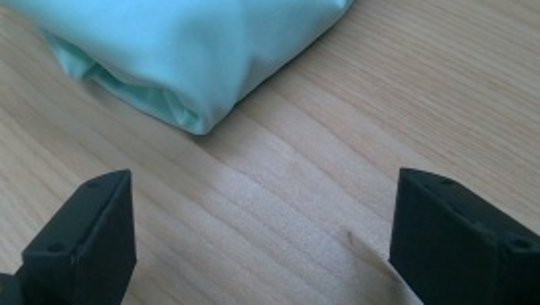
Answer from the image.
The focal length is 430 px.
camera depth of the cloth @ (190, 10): 10.9 cm.
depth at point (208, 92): 11.2 cm.
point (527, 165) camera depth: 12.8 cm.
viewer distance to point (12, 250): 10.3 cm.
